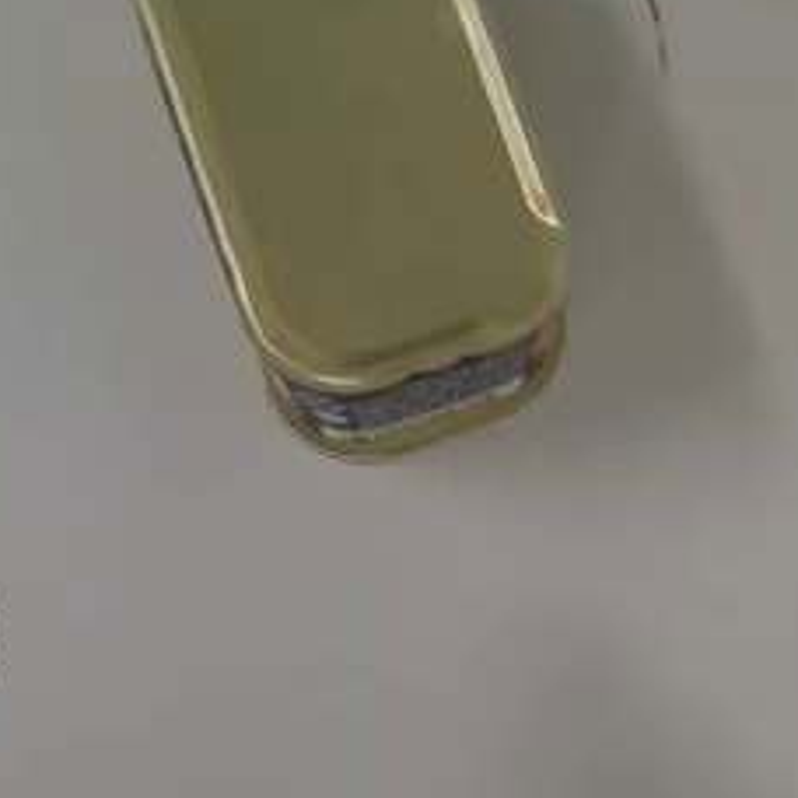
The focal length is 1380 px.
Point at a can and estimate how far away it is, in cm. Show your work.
Location: (348, 113)
Opposite edges: (191, 170), (497, 59)
Size in the image = sqrt((497 - 191)^2 + (170 - 59)^2) = 326 px
Real size ≈ 5.0 cm
Distance from the camera = focal length * real size / size in the image = 1380 * 5.0 / 326 = 21.2 cm
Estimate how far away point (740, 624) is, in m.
0.252
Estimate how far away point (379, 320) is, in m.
0.206
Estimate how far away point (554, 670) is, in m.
0.250
